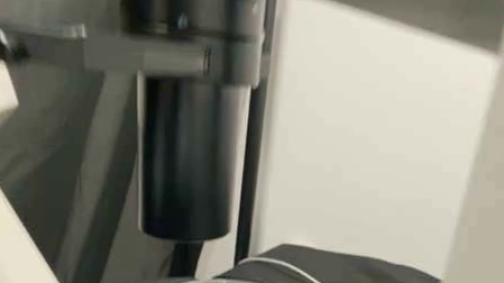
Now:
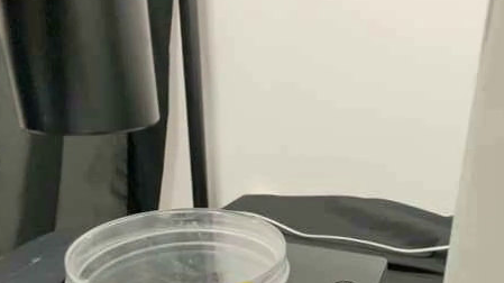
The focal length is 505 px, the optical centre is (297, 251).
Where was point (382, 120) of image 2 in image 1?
[409, 199]
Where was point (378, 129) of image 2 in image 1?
[405, 207]
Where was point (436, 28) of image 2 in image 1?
[468, 127]
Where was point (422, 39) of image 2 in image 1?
[455, 135]
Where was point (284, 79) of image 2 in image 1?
[326, 150]
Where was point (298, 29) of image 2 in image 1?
[345, 110]
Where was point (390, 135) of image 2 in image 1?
[415, 213]
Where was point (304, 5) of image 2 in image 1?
[354, 90]
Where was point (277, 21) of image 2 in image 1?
[328, 100]
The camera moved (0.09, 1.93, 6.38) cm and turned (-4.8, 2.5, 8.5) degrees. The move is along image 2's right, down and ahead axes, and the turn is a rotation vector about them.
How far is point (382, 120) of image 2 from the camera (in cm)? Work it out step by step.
Match in image 1: (409, 199)
Lens distortion: small
Corrected for the turn = (409, 199) rotated by (4.8, -2.5, -8.5) degrees = (375, 142)
Shift in y = 142 - 120 = 22 px
Pixels from centre = 142 - 251 = -109 px
Depth = (focal length · move down - pixels from centre · move ahead) / shift = (505 · 1.93 - (-109) · 6.38) / 22 = (974.65 - (-695.42)) / 22 = 1670.07 / 22 = 75.9 cm
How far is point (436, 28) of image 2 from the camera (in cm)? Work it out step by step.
Match in image 1: (468, 127)
Lens distortion: small
Corrected for the turn = (468, 127) rotated by (4.8, -2.5, -8.5) degrees = (425, 60)
Shift in y = 60 - 28 = 32 px
Pixels from centre = 60 - 251 = -191 px
Depth = (focal length · move down - pixels from centre · move ahead) / shift = (505 · 1.93 - (-191) · 6.38) / 32 = (974.65 - (-1218.58)) / 32 = 2193.23 / 32 = 68.5 cm
